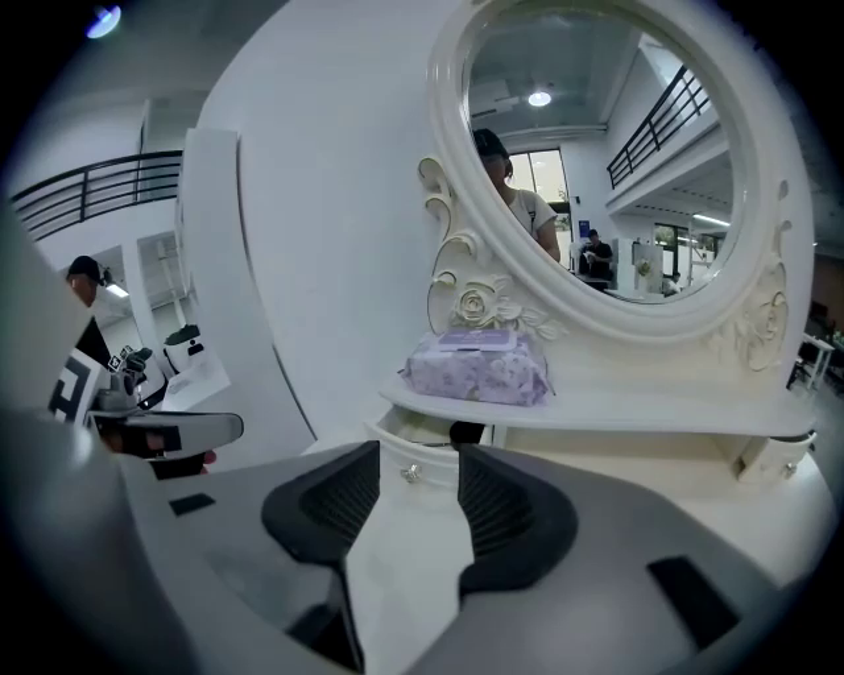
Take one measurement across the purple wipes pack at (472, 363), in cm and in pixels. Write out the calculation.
Real size ≈ 15.0 cm
Edge pixels: (409, 356), (544, 371)
Apparent size = √((544 − 409)² + (371 − 356)²) = 136 px
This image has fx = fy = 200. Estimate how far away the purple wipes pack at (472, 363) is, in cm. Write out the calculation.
Depth = focal length × real size / apparent size = 200 × 15.0 / 136 = 22.1 cm
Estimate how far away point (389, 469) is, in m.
0.250
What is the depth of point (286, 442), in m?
0.855
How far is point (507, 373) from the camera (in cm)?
19.3
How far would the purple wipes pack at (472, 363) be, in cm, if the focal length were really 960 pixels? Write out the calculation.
Depth = focal length × real size / apparent size = 960 × 15.0 / 136 = 105.9 cm
